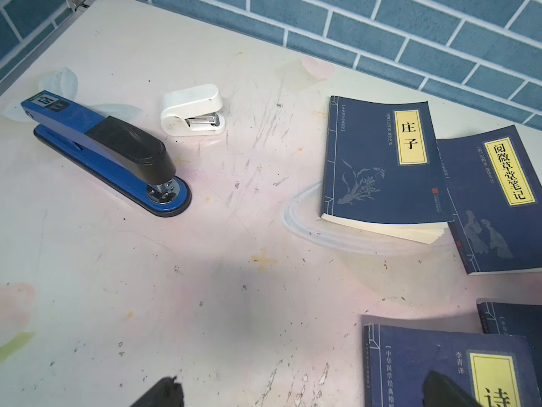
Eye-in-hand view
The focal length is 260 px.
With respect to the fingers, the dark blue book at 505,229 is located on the right.
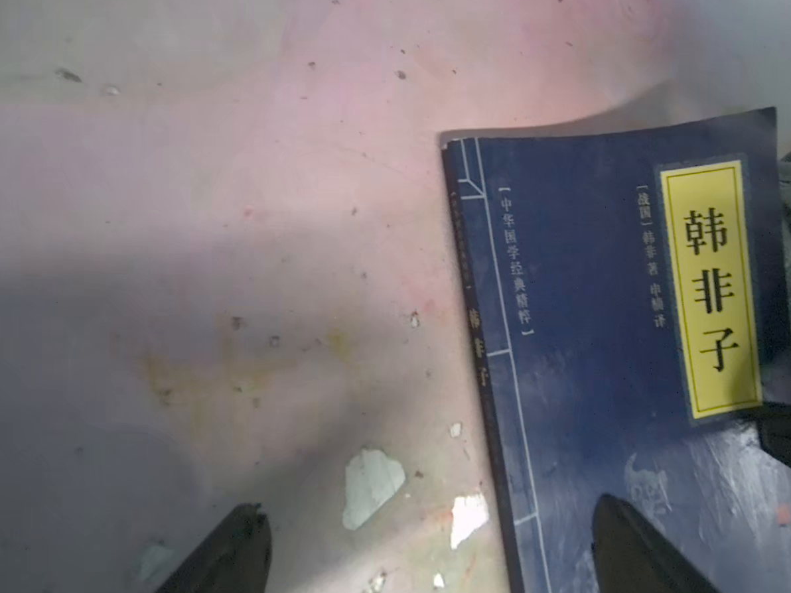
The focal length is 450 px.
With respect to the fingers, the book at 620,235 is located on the right.
